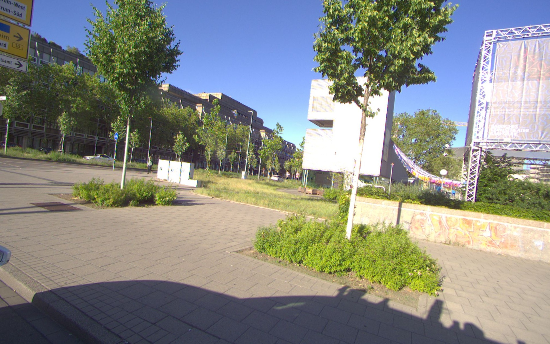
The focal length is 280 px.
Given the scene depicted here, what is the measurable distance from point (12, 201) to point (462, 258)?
10718mm

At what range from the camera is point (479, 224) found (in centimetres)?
737

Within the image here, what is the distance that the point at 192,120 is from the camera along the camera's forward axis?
3100 inches

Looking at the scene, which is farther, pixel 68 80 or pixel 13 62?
pixel 68 80

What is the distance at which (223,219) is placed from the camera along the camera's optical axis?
752 centimetres

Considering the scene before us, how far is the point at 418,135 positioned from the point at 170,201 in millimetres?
67345

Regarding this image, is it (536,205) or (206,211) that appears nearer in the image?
(206,211)

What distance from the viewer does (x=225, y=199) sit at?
11858 mm

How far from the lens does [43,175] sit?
14232 mm

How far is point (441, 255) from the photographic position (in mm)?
6208

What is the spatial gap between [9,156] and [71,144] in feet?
142

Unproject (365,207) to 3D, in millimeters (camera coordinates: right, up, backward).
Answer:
(2791, -819, -8816)

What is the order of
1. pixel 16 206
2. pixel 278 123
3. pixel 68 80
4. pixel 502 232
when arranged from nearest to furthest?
1. pixel 16 206
2. pixel 502 232
3. pixel 278 123
4. pixel 68 80

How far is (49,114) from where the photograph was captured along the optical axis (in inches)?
1923

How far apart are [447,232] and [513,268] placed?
6.23 feet

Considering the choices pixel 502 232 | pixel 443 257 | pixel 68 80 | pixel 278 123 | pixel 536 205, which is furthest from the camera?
pixel 68 80

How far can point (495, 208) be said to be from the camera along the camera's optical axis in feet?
37.9

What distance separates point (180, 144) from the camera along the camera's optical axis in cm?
4190

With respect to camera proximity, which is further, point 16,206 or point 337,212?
point 337,212

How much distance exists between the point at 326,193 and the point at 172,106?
192ft

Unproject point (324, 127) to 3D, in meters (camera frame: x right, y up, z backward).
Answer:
(6.79, 7.01, -39.33)

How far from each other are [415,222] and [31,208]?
975cm

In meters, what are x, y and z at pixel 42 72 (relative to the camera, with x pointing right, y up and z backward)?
(-38.53, 17.00, -46.62)
